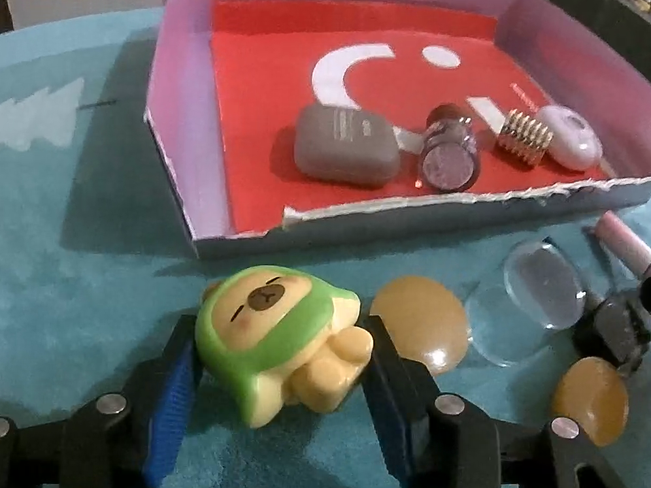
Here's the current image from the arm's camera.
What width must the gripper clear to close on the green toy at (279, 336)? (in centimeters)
4.0 centimetres
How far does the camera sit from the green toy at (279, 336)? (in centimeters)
9.2 centimetres
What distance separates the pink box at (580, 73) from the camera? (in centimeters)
25.0 centimetres
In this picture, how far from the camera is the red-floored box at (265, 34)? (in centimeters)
28.5 centimetres
